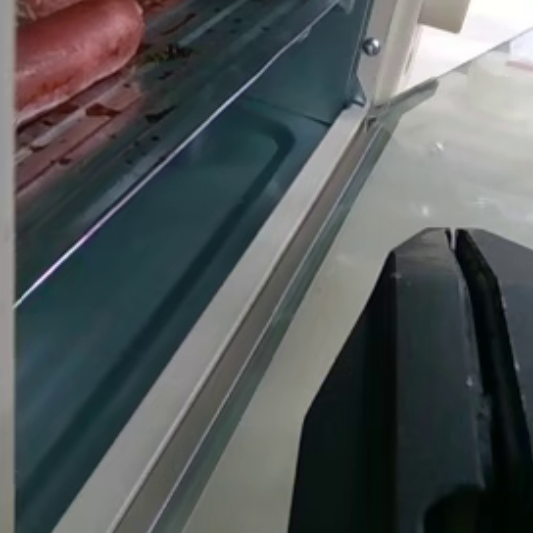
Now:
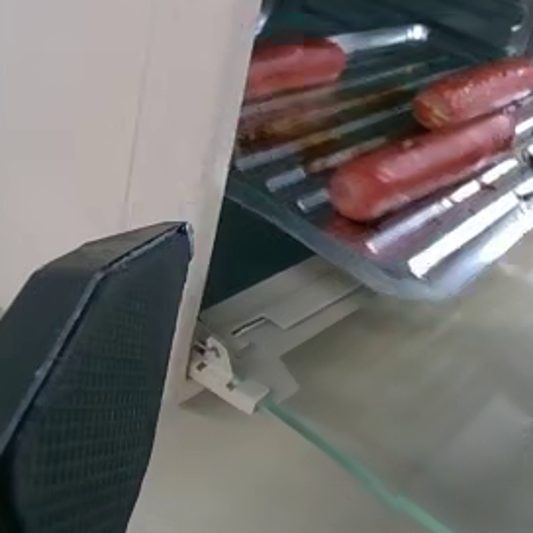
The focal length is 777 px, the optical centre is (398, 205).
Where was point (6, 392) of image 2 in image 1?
on the gripper
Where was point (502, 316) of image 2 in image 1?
hidden
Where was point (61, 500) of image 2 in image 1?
on the gripper
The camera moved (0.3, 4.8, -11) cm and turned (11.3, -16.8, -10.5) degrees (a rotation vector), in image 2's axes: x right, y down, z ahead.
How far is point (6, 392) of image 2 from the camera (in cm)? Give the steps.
Same point in image 1: it moves with the camera, so can't triangulate
Estimated depth ≈ 6.2 cm
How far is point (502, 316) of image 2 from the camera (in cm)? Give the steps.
Same point in image 1: hidden, so can't triangulate
Estimated depth ≈ 37.1 cm
